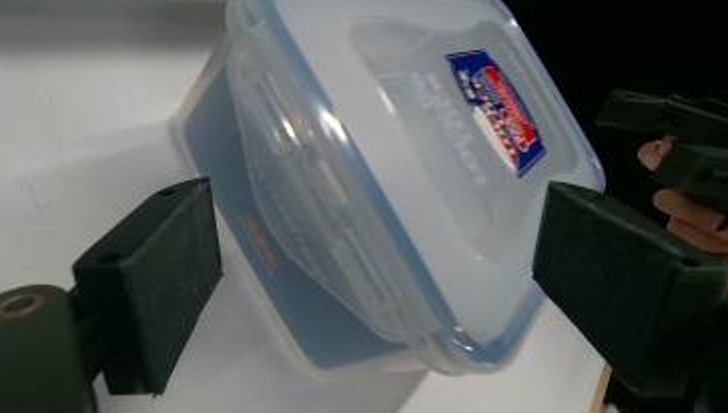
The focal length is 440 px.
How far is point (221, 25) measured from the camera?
0.192m

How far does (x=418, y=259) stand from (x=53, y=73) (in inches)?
4.95

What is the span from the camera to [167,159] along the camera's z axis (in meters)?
0.147

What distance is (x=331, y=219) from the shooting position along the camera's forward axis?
0.348 ft

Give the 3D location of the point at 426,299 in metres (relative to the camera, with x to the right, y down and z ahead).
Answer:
(0.014, 0.022, 0.102)

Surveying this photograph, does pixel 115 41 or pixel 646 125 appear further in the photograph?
pixel 646 125

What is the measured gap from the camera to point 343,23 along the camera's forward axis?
12.6cm

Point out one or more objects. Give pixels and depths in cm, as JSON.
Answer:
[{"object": "box", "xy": [396, 177], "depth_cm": 11.2}]

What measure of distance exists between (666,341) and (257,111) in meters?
0.097

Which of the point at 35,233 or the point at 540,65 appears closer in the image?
the point at 35,233

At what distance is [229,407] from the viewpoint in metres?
0.126

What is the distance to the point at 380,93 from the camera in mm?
123

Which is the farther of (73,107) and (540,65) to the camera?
(540,65)

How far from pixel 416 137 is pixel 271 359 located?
0.281 ft

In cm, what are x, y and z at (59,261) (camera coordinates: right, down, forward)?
(-8.1, 1.5, 11.2)

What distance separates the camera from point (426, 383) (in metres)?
0.185

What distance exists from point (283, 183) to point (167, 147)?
0.200ft

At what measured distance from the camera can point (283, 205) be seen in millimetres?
116
